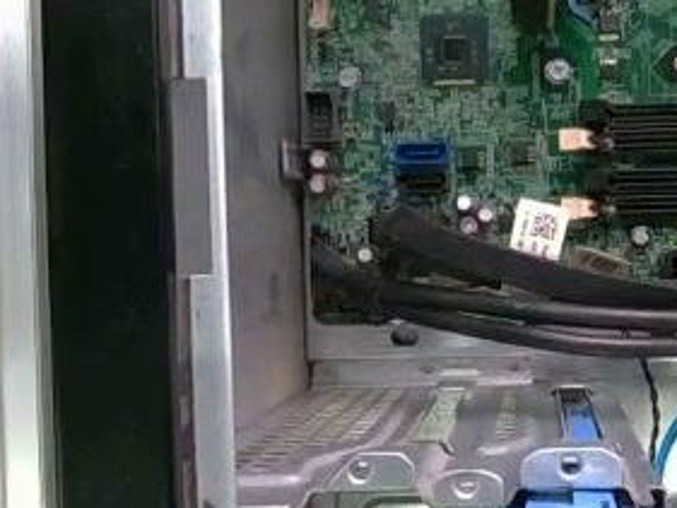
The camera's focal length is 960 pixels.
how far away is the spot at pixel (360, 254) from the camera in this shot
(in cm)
Its depth is about 29.7 cm.
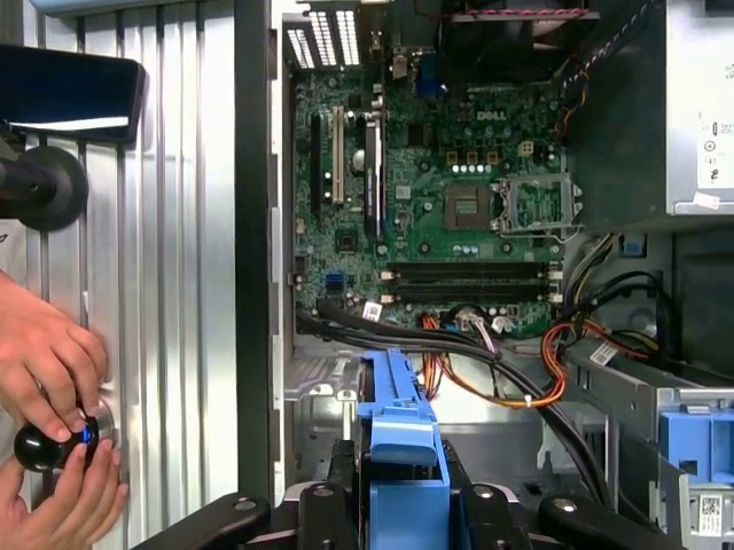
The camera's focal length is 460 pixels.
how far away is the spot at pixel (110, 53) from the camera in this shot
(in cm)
Its depth is about 44.1 cm.
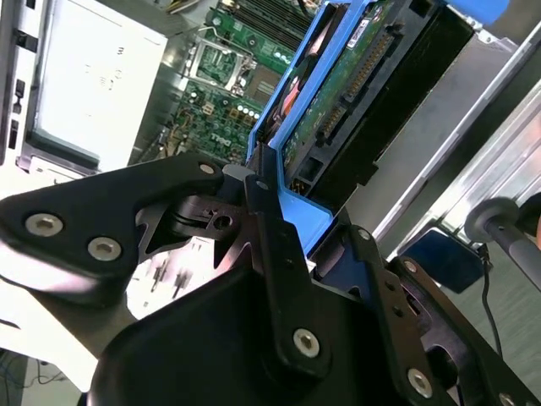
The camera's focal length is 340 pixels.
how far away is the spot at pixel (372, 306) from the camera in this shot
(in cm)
Its depth is about 8.8 cm.
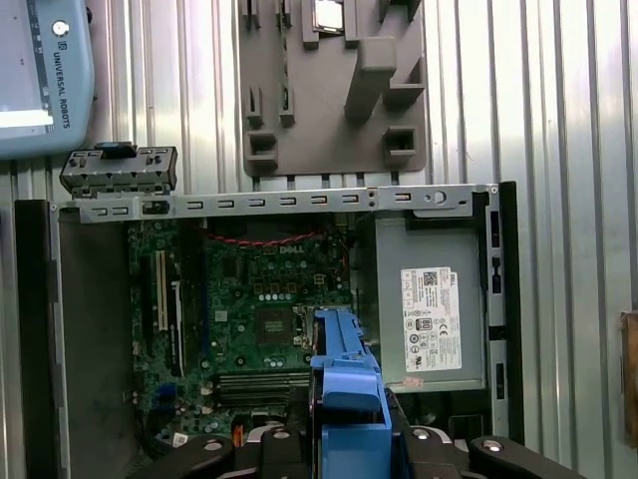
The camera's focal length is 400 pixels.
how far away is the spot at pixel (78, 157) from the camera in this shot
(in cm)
Its depth is about 32.6 cm.
